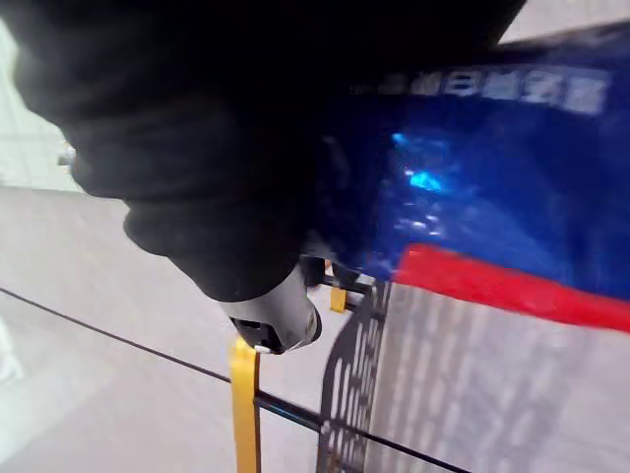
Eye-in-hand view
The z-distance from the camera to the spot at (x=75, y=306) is 46 cm.
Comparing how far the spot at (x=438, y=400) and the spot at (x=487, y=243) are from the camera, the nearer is the spot at (x=487, y=243).
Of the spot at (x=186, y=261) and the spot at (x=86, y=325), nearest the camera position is the spot at (x=186, y=261).
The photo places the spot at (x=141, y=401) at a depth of 46 cm.
